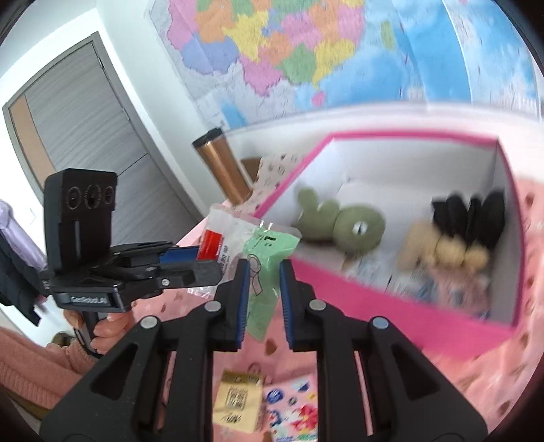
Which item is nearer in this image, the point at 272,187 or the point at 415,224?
the point at 415,224

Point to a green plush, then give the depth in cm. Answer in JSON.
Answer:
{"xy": [340, 224], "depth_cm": 24.1}

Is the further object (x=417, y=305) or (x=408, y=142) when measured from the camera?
(x=408, y=142)

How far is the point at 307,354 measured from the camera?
0.630 ft

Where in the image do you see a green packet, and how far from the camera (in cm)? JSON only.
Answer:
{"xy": [264, 269], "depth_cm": 12.6}

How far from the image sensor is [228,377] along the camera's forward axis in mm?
178

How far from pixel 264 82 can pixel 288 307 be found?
1.501 ft

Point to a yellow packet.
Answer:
(238,405)

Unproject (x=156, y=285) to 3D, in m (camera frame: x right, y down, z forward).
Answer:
(-0.072, 0.048, 0.121)

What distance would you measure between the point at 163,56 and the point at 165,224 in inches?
45.21

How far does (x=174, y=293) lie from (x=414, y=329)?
397 mm

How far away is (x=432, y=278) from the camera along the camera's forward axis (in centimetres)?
16.4

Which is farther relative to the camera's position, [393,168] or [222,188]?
[222,188]

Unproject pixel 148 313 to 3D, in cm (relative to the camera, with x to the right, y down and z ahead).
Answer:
(-23.9, 20.7, 34.7)

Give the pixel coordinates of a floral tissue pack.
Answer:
[292, 411]

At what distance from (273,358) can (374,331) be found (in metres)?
0.193

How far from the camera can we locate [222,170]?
0.494 meters

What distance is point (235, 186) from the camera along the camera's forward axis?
523 millimetres

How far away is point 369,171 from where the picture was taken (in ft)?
1.100

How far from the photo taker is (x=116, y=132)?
1.074 metres

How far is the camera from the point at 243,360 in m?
0.213
